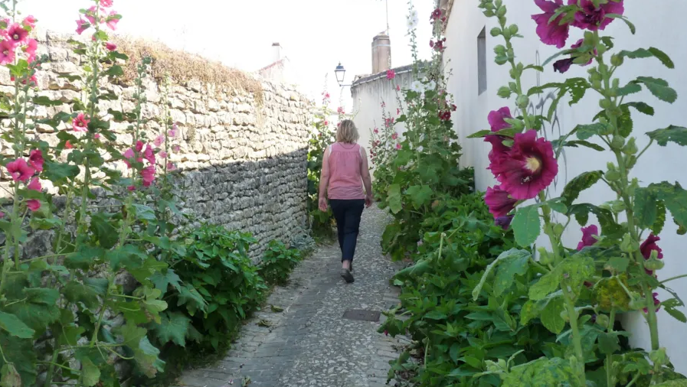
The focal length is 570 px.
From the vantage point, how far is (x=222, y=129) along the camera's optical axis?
19.5 feet

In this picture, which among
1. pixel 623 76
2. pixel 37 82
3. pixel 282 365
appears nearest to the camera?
pixel 623 76

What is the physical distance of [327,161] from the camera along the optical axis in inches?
256

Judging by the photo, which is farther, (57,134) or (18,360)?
(57,134)

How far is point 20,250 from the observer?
2864 millimetres

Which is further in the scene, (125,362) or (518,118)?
(125,362)

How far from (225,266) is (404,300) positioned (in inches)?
62.6

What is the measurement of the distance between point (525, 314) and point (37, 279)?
190 centimetres

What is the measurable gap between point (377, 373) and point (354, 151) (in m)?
3.16

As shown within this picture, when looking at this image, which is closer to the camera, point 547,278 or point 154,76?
point 547,278

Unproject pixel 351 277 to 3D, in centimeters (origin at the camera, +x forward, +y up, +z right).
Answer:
(623, -92, 8)

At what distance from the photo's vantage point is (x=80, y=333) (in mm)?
2509

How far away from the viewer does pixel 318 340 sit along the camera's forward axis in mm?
4439

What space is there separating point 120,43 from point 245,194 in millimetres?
2637

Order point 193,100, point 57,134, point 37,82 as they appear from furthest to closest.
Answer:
point 193,100, point 37,82, point 57,134

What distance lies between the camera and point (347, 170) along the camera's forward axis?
20.9ft

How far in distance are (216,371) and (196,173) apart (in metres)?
1.91

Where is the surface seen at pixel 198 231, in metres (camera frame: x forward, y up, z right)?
(4.67, -0.31, -1.19)

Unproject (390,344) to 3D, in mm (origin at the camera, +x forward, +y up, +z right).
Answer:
(4320, -1148, 360)

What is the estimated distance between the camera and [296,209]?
28.1 feet

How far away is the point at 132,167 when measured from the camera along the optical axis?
10.4 ft

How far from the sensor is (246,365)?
4.13m

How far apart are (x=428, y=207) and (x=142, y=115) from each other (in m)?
2.95
